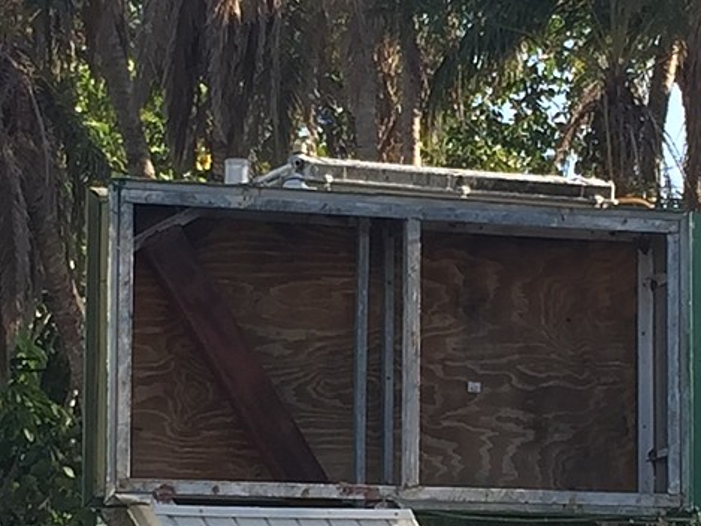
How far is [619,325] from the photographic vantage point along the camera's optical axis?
11.9 m

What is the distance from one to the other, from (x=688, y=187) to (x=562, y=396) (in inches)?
335

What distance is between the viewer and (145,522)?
412 inches

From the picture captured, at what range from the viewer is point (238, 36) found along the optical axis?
68.4ft

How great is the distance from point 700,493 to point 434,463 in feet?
4.51

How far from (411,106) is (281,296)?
36.6 feet

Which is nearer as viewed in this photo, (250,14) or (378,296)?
(378,296)

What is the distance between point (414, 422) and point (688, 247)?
1.66 meters

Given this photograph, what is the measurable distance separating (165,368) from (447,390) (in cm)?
149

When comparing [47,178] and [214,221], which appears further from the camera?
[47,178]

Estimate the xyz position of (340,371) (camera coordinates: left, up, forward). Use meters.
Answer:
(0.05, -0.56, 11.66)

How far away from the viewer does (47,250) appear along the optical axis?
2163cm

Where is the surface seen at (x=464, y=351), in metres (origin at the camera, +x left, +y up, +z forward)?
(-0.59, -0.46, 11.79)

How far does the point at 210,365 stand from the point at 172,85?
1011 cm

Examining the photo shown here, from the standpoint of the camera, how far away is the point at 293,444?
11274 mm

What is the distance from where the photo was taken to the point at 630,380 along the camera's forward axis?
11.9 metres

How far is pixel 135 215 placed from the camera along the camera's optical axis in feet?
36.2

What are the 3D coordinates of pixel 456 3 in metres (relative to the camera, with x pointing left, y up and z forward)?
(-1.03, 2.50, 22.03)

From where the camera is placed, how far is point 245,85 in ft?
69.4

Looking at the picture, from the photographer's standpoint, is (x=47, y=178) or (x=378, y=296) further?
(x=47, y=178)

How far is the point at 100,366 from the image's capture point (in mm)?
10573
